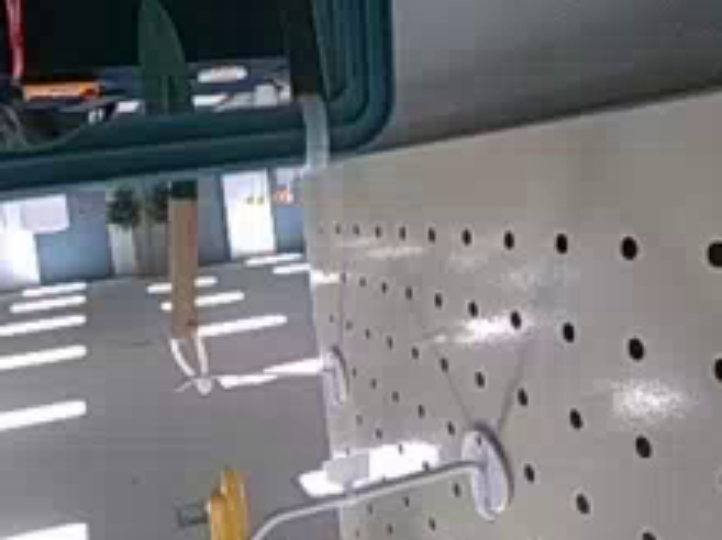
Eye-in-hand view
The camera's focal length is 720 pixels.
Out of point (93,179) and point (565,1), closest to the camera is point (93,179).
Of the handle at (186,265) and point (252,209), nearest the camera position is the handle at (186,265).
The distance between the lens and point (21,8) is 132 cm.
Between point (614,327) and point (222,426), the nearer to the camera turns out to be point (614,327).
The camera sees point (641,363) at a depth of 21 cm.
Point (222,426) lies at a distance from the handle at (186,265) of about 402 cm.
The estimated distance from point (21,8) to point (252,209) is 475 cm.
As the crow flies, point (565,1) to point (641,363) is 13 cm.
